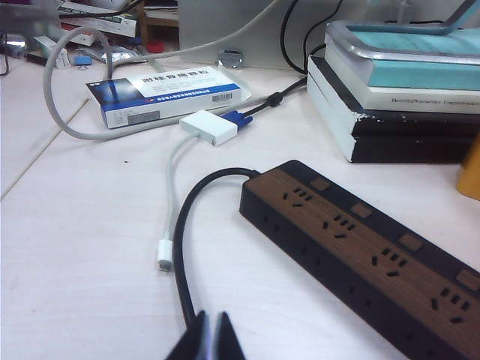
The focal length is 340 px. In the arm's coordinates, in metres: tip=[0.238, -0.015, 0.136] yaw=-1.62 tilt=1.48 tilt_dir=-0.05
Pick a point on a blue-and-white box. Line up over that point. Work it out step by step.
Blue-and-white box: at (169, 94)
Going straight down, the gripper lands: below the image
Gap right in the image ≈ -0.096 m
Gap up in the image ≈ 0.379 m
Image right, in the arm's axes = (cos(yaw), sin(yaw)) = (cos(-1.62), sin(-1.62)) = (-0.049, -0.999)
Image up, in the arm's axes = (-sin(yaw), cos(yaw)) = (0.999, -0.049)
Move = gap right × image right + gap up × image up = -0.096 × (-0.049, -0.999) + 0.379 × (0.999, -0.049) = (0.383, 0.077) m
New position = tip + move = (0.238, -0.015) + (0.383, 0.077) = (0.621, 0.062) m
Length of the move = √(0.383² + 0.077²) = 0.391 m
Already lined up (within 0.02 m)? 0.391 ≥ 0.02, so no
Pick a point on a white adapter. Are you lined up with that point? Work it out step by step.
White adapter: at (209, 126)
Going straight down, the gripper lands: below the image
Gap right in the image ≈ -0.037 m
Gap up in the image ≈ 0.315 m
Image right, in the arm's axes = (cos(yaw), sin(yaw)) = (cos(-1.62), sin(-1.62)) = (-0.049, -0.999)
Image up, in the arm's axes = (-sin(yaw), cos(yaw)) = (0.999, -0.049)
Move = gap right × image right + gap up × image up = -0.037 × (-0.049, -0.999) + 0.315 × (0.999, -0.049) = (0.316, 0.022) m
New position = tip + move = (0.238, -0.015) + (0.316, 0.022) = (0.554, 0.007) m
Length of the move = √(0.316² + 0.022²) = 0.317 m
Lined up (within 0.02 m)? 0.317 ≥ 0.02, so no
